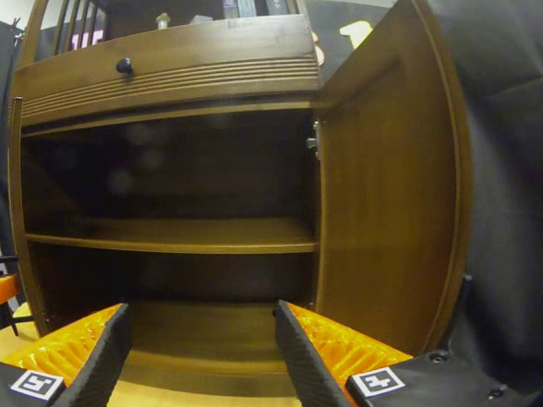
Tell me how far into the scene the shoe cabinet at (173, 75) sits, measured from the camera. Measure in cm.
Estimated at 38.2 cm.

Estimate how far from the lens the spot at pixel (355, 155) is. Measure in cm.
Roughly 24.7 cm.

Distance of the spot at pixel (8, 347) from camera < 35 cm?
no

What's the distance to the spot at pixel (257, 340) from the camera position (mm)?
Close to 600 mm.

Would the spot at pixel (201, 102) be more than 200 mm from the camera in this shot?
yes

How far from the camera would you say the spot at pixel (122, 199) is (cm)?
Close to 74.7 cm.

